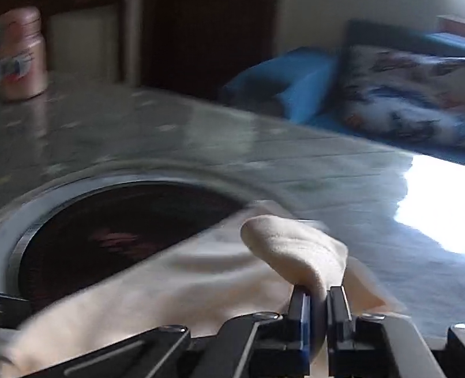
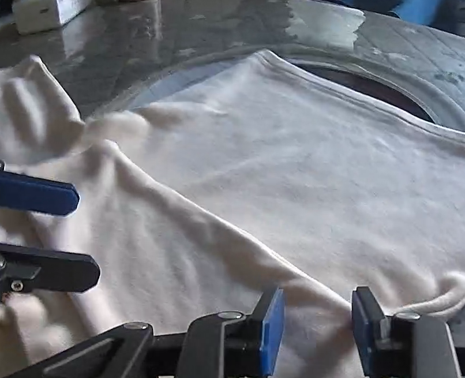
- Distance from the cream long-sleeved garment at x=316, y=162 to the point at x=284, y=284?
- Straight line: 4.7 inches.
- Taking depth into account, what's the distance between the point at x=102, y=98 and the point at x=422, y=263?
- It's about 12.1 inches.
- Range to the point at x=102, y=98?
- I'd estimate 14.9 inches.
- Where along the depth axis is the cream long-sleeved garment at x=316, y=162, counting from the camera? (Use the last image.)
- Somewhere near 11.1 inches.
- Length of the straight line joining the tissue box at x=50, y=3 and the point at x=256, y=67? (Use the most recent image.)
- ~14.8 inches
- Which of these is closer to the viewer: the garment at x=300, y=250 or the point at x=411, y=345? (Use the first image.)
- The point at x=411, y=345 is the nearer one.
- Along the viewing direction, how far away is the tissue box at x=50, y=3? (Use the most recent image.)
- Depth: 21.9 inches.
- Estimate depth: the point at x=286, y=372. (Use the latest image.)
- The point at x=286, y=372 sits about 6.3 inches away.
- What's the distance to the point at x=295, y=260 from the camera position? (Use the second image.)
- Approximately 8.4 inches.
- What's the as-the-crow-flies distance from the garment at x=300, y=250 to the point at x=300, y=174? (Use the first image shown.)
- Straight line: 12.5 inches.
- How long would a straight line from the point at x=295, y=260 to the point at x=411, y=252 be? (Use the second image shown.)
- The distance is about 2.4 inches.
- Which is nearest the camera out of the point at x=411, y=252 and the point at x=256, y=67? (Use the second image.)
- Should be the point at x=411, y=252.
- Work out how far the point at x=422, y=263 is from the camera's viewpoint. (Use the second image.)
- Roughly 7.9 inches from the viewpoint.
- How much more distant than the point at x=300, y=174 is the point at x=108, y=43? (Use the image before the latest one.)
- 75.8 inches, approximately.
